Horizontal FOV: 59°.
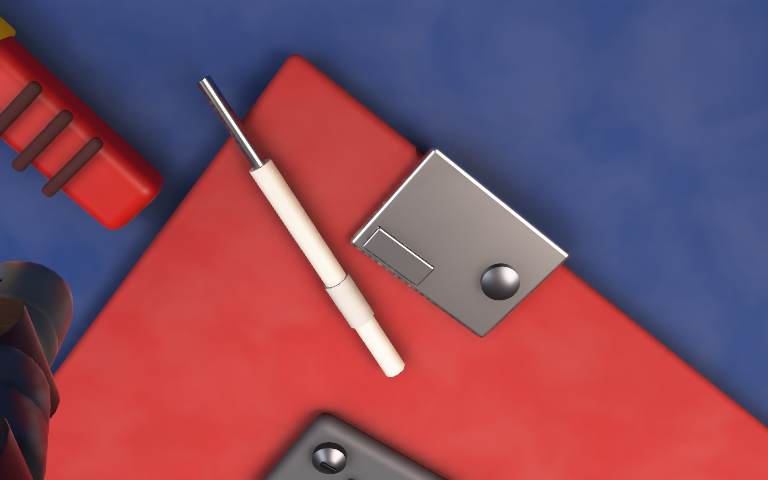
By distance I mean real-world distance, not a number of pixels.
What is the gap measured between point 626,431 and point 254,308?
0.607 feet

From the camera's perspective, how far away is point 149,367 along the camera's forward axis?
31.6 centimetres

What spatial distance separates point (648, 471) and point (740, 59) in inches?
7.80

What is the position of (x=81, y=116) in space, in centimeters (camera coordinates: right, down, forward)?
(-11.6, -4.7, 26.1)

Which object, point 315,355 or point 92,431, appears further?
point 92,431

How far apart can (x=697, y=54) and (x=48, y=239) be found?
0.280 meters

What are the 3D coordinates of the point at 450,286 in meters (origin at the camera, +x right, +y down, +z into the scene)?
(0.028, 0.020, 0.288)

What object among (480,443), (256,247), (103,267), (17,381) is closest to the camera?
(17,381)

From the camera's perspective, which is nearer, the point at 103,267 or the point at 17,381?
the point at 17,381

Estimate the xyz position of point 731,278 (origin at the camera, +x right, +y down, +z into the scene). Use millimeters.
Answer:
(154, 17, 303)

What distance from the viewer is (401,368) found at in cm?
30.3

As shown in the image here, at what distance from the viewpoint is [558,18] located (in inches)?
10.09

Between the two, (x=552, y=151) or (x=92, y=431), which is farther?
(x=92, y=431)

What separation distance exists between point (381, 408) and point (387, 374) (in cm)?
2.8

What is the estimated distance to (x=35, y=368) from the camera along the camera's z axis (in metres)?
0.105

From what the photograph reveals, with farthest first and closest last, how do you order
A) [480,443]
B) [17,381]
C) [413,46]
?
[480,443] → [413,46] → [17,381]

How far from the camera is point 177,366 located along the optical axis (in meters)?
0.315

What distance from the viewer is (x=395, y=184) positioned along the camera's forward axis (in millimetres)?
273

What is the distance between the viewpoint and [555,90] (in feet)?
0.880

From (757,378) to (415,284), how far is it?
17.7cm

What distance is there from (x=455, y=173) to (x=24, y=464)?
0.664 ft

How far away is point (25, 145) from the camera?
261mm

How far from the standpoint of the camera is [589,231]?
0.295m
